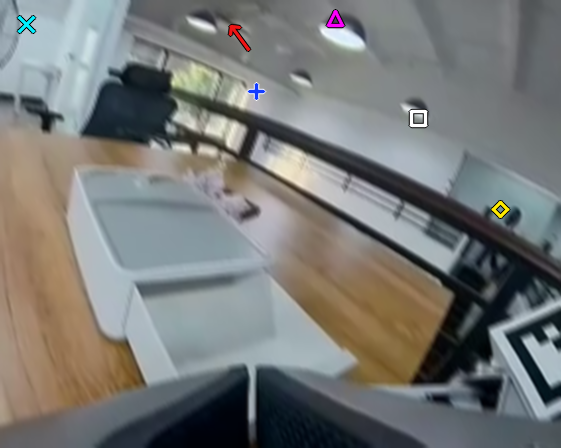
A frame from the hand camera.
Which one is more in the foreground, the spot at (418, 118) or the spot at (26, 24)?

spot at (26, 24)

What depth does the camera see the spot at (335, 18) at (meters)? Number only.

2.80

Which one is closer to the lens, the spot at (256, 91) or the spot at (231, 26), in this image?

spot at (231, 26)

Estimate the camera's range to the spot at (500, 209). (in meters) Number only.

5.16

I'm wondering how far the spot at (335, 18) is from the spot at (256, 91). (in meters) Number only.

3.47

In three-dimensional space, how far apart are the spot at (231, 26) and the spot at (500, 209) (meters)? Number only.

6.35

